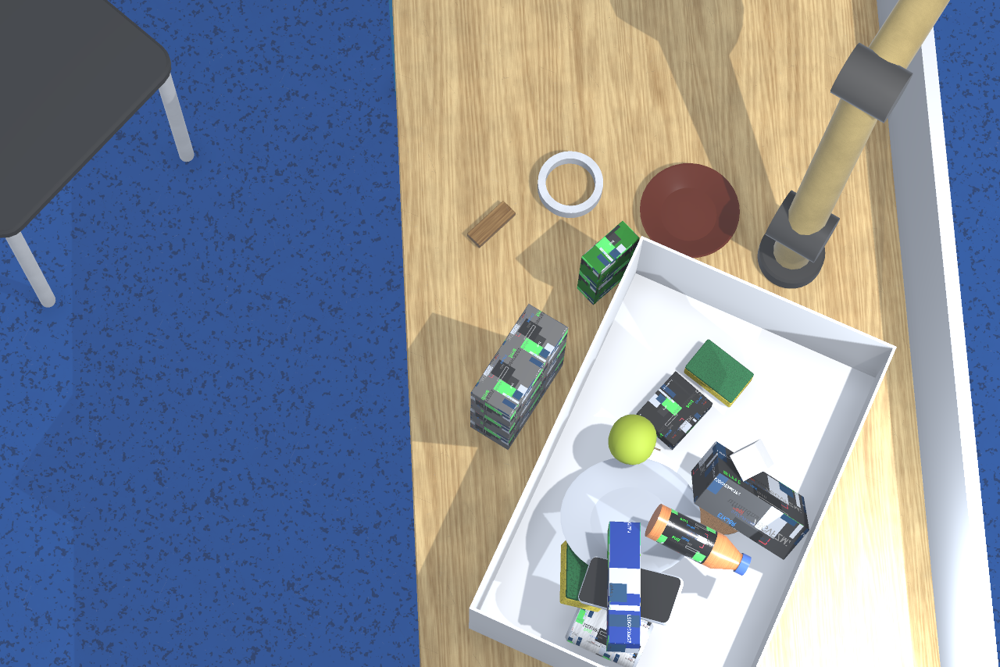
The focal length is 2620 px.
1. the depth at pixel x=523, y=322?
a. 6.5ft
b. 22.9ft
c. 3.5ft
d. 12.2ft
d
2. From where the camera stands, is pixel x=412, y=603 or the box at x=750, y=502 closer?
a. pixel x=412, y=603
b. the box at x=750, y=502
b
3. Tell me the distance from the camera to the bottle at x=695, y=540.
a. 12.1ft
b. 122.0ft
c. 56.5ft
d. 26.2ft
a
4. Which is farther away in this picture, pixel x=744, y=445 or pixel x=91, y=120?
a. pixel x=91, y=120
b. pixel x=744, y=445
a
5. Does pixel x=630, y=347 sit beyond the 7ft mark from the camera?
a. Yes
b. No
a
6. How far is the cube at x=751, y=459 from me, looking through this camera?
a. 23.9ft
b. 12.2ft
b
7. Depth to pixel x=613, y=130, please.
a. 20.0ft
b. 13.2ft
b
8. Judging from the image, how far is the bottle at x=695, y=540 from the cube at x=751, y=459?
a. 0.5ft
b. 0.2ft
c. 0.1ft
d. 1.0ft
a
